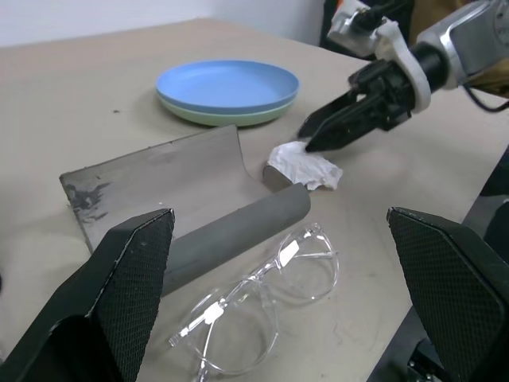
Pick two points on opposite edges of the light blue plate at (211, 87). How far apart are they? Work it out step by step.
True size ≈ 18.1 cm
Edge pixels: (157, 87), (297, 87)
Size in pixels = 297 - 157 = 140 px
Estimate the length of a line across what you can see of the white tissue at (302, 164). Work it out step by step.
True size ≈ 6.5 cm
Edge pixels: (277, 146), (335, 189)
Size in pixels = √((335 - 277)² + (189 - 146)²) = 72 px
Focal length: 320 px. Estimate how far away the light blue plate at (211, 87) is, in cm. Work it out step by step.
Depth = focal length · true size / size in pixels = 320 · 18.1 / 140 = 41.4 cm
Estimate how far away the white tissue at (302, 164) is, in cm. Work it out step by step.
Depth = focal length · true size / size in pixels = 320 · 6.5 / 72 = 28.9 cm
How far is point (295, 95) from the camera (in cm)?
38.5
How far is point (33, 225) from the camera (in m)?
0.238
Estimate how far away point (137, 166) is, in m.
0.240
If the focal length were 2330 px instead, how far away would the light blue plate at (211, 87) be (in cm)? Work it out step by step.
Depth = focal length · true size / size in pixels = 2330 · 18.1 / 140 = 301.2 cm
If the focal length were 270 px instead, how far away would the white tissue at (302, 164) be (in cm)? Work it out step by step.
Depth = focal length · true size / size in pixels = 270 · 6.5 / 72 = 24.4 cm
